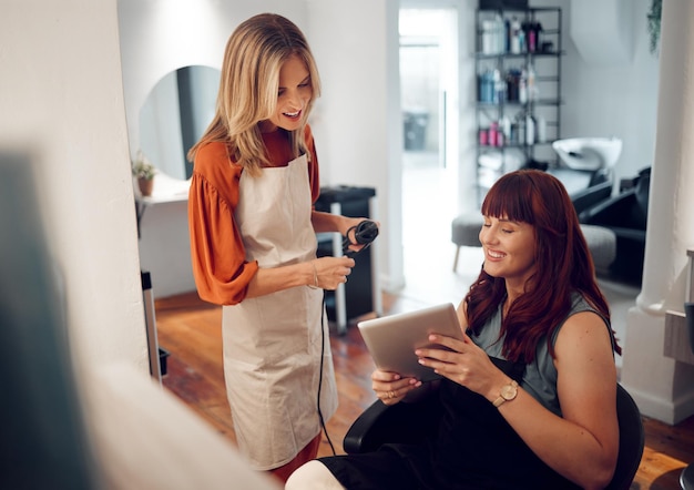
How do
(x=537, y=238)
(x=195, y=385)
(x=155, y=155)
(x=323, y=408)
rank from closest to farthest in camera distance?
(x=537, y=238)
(x=323, y=408)
(x=195, y=385)
(x=155, y=155)

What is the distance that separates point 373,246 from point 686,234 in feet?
5.49

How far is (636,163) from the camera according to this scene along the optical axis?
620cm

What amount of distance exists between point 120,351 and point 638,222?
4385mm

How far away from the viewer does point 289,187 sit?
150 cm

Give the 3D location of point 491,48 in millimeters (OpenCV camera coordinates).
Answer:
(1336, -1817, 6195)

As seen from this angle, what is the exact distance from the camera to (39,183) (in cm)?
47

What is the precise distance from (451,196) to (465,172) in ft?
0.88

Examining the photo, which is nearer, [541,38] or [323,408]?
[323,408]

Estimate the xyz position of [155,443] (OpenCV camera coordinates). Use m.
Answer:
(-0.10, 0.11, 0.36)

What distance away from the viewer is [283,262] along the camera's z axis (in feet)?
4.89

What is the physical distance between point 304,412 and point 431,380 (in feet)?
1.05

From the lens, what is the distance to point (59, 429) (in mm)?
444

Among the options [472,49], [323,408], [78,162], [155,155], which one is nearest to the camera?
[78,162]

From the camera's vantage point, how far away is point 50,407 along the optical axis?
0.45 m

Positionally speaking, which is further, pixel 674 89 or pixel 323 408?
pixel 674 89

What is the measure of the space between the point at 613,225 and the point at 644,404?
229 cm

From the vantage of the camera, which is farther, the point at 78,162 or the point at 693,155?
the point at 693,155

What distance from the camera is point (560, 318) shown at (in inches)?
50.1

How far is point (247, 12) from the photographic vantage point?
4051 millimetres

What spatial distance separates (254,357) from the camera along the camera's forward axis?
152 cm

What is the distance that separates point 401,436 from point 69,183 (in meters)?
0.98

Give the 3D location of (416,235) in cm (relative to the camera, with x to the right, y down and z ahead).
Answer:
(64, -9, 622)
